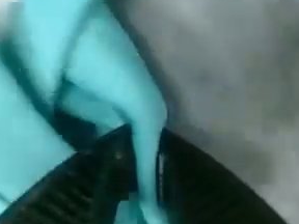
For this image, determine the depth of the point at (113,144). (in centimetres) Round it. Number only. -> 12
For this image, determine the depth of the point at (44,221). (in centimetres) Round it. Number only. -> 10
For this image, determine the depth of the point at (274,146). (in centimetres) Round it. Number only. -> 13
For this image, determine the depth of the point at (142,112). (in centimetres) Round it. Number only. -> 12
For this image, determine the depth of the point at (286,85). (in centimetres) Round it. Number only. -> 11
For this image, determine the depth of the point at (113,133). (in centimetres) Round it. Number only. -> 13
